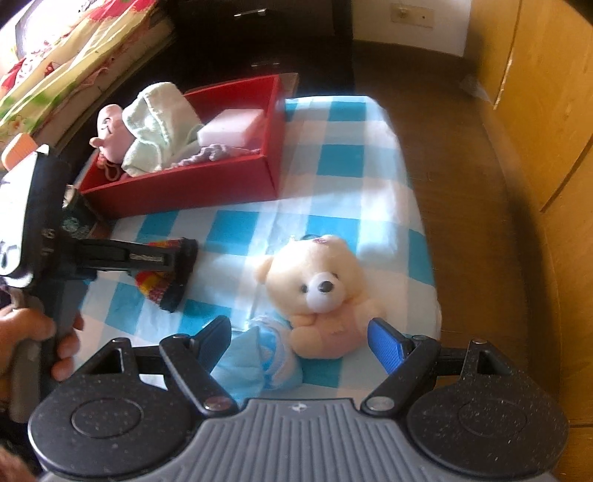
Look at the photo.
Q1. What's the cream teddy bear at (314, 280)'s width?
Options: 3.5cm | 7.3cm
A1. 7.3cm

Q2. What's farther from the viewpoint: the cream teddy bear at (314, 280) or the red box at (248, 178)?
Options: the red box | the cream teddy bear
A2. the red box

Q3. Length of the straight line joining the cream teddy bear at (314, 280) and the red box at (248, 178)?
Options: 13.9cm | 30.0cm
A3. 13.9cm

